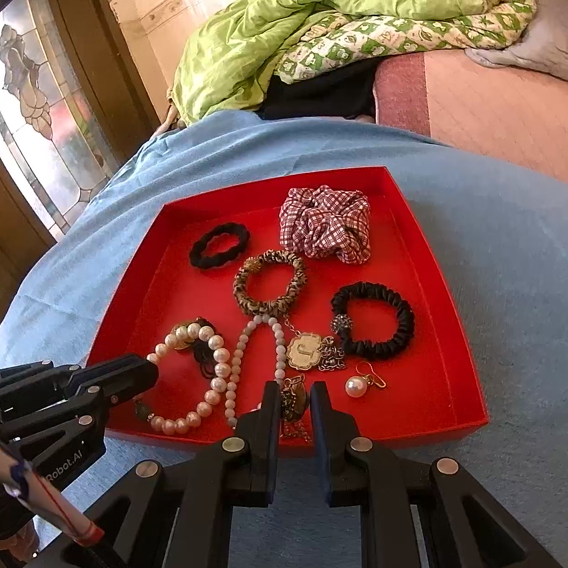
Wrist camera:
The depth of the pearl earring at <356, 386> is 0.144 m.
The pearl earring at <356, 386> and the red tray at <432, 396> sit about 0.045 m from each other.
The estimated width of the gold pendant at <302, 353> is 0.020 m.
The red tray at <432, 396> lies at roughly 0.138 m from the camera.
